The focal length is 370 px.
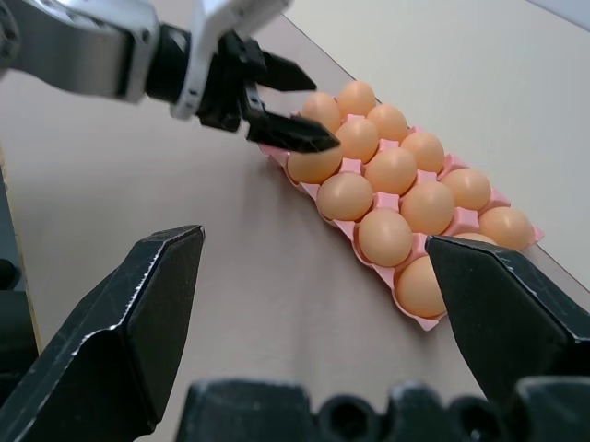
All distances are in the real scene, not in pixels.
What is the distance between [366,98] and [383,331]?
226 mm

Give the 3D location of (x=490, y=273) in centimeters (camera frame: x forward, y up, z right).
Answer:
(7.4, -1.1, 4.1)

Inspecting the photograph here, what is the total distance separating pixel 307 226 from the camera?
311 mm

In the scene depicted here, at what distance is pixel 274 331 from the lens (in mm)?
252

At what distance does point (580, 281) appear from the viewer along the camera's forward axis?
285 mm

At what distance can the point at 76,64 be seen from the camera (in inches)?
8.14

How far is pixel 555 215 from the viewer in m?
0.326

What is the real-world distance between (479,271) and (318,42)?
0.496 meters

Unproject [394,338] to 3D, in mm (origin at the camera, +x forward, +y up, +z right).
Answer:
(253, -84, 73)

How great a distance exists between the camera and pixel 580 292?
279 mm

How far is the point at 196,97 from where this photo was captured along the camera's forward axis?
0.239 metres

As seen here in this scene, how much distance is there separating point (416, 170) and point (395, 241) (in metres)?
0.079

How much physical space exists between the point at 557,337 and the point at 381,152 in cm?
26.3

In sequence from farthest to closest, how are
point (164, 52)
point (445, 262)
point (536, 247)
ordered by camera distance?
point (536, 247) > point (164, 52) > point (445, 262)

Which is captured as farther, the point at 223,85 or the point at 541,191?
the point at 541,191

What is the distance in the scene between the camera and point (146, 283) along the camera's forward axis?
0.212ft

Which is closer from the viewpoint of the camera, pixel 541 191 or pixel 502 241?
pixel 502 241

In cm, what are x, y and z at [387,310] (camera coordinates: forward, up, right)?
(26.7, -6.8, 7.2)

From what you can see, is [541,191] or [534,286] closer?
[534,286]

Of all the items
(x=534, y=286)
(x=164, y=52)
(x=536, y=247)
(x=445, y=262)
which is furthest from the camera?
(x=536, y=247)

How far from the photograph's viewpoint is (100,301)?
61mm

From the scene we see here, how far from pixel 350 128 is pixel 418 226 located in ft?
0.354

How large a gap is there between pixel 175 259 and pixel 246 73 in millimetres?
195
